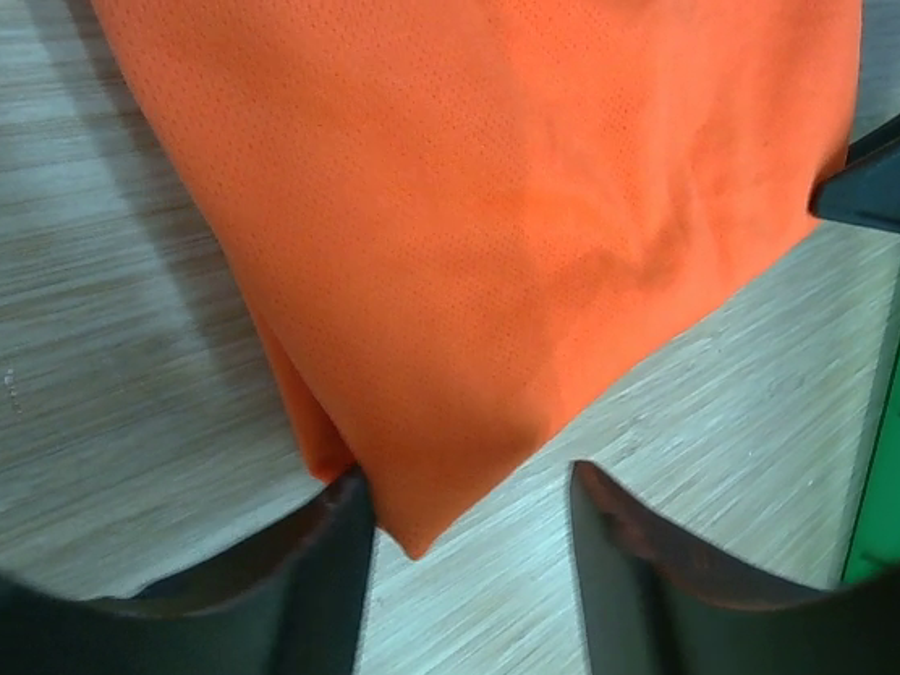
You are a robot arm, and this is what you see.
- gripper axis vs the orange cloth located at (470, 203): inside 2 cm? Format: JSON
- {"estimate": false}
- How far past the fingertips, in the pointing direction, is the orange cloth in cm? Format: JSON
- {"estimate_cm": 4.0}
